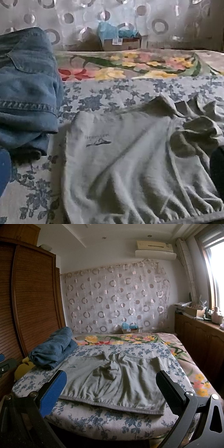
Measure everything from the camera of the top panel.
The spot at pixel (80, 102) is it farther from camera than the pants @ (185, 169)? yes
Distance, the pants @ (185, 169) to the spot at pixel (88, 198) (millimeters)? They're about 140mm apart.
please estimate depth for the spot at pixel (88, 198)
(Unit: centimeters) Its depth is about 32.0cm.
